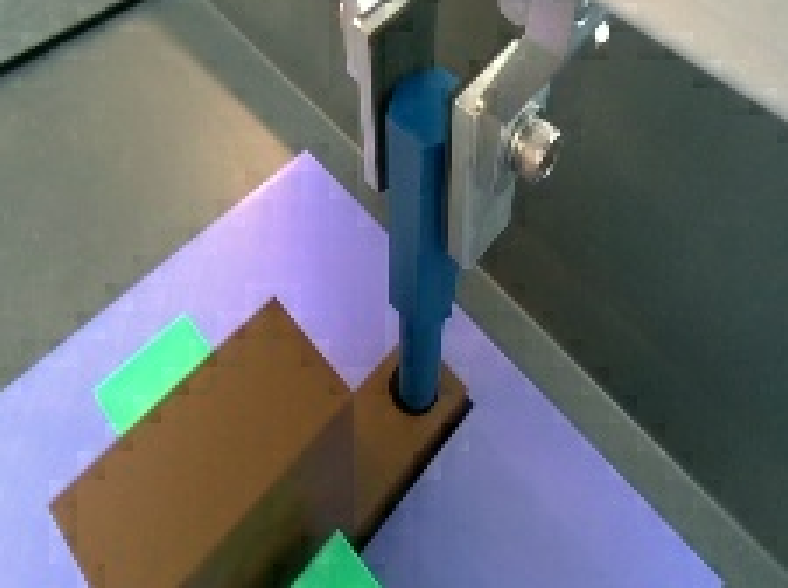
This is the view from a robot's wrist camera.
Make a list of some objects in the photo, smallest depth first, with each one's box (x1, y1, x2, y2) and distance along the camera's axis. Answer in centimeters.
1. green block: [95, 315, 210, 434]; 15.9 cm
2. brown block: [354, 354, 469, 542]; 20.1 cm

